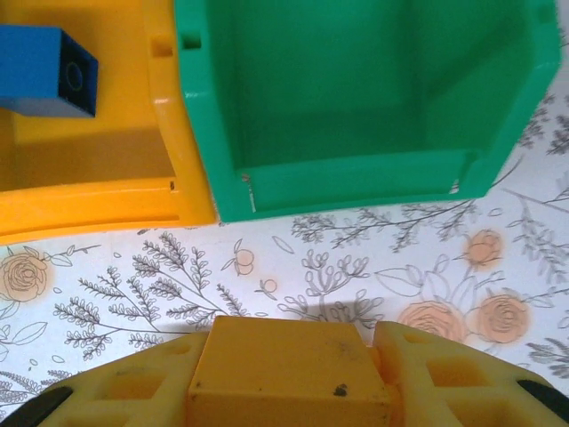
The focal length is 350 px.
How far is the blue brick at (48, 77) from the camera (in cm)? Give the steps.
Actual size ~ 4.2 cm
Endpoints: (48, 27), (48, 116)
Size in pixels = 116 - 27 = 89 px
Depth = focal length * actual size / size in pixels = 350 * 4.2 / 89 = 16.5 cm
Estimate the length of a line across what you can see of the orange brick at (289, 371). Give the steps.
Actual size ~ 3.6 cm
Endpoints: (196, 371), (377, 371)
Size in pixels = 377 - 196 = 181 px
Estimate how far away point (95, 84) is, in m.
0.182
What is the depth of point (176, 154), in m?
0.124
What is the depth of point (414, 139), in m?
0.184
